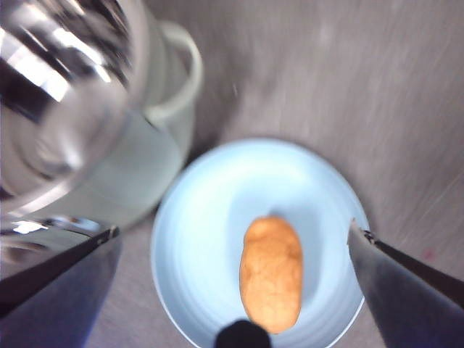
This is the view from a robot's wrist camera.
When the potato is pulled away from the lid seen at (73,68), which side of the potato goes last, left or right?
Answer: left
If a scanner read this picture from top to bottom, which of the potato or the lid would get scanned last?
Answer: the potato
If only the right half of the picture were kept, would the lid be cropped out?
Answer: yes
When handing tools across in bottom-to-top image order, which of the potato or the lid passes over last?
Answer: the lid
